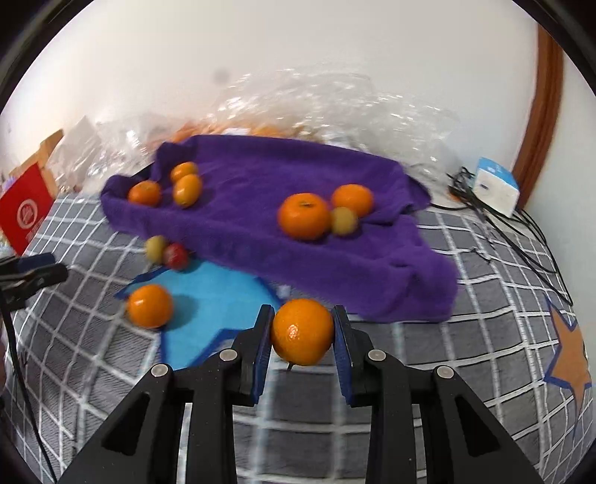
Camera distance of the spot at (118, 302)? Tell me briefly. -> 0.145 m.
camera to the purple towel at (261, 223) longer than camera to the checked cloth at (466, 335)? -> yes
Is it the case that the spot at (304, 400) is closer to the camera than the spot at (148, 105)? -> yes
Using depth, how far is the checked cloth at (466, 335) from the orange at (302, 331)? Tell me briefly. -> The distance is about 0.142 m.
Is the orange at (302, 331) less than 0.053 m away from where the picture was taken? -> no
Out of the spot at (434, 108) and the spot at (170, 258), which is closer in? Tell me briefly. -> The spot at (170, 258).
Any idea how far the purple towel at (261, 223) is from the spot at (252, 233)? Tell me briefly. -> It comes to 0.058 m.
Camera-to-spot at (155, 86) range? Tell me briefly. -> The depth is 0.358 m.
